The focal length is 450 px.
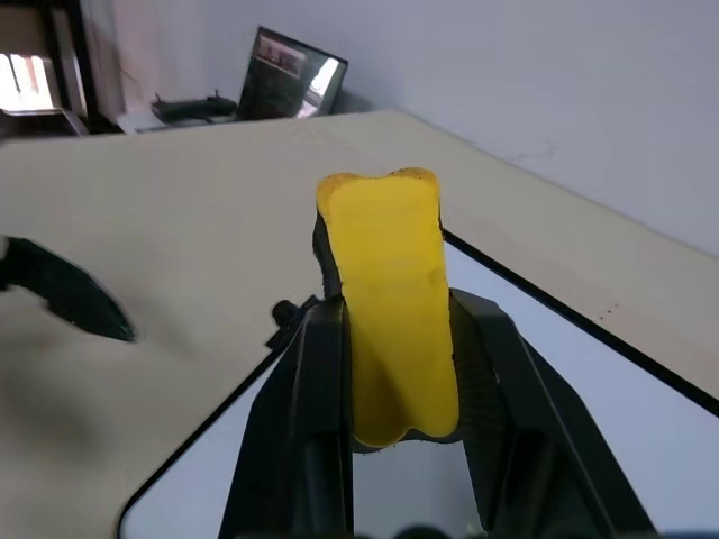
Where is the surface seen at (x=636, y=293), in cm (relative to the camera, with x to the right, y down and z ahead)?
(27.9, 2.4, 43.3)

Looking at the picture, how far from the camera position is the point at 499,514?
0.071m

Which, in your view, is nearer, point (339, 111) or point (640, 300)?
point (640, 300)

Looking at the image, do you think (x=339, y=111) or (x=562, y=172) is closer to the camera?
(x=562, y=172)

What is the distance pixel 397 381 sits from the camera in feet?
0.284

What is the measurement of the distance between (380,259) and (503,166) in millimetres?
633

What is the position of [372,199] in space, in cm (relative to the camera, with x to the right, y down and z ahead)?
(0.4, -1.5, 9.7)

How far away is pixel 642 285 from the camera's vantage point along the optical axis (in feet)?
1.462

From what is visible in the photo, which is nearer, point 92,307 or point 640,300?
point 92,307

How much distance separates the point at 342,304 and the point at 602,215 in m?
0.589

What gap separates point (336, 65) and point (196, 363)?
0.688 meters

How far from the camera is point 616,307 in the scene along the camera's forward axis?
0.408 meters

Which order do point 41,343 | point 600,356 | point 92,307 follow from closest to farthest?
point 600,356 < point 92,307 < point 41,343

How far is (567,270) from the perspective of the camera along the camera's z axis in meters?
0.452

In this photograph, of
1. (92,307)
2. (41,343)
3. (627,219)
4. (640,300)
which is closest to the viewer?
(92,307)

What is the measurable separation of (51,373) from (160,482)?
0.120 meters

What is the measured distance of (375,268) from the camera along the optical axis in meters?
0.092

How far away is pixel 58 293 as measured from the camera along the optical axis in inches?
8.22

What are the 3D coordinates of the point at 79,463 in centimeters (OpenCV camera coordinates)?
(-13.9, 9.9, 22.2)

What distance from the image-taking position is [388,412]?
0.283 ft

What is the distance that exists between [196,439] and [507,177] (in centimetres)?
56.1

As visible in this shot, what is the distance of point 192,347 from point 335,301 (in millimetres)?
232

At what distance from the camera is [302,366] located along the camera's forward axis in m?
0.071
